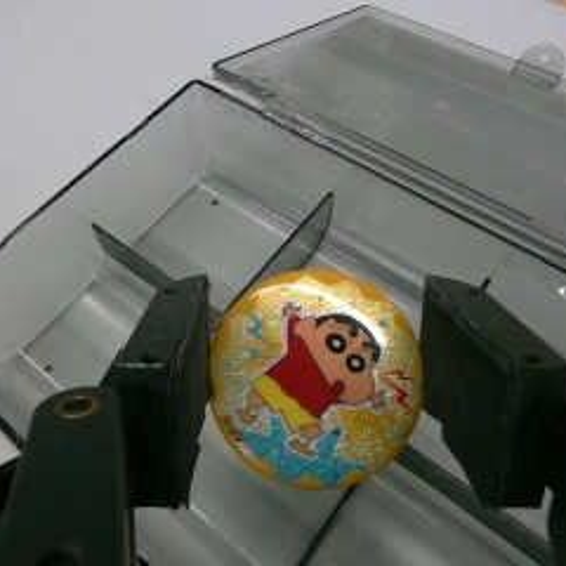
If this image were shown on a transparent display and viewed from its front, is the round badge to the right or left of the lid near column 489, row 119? left
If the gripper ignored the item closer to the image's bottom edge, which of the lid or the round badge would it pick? the lid
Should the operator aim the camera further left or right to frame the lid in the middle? right
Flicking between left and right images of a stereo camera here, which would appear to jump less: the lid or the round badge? the lid
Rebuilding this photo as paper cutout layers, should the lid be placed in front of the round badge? no
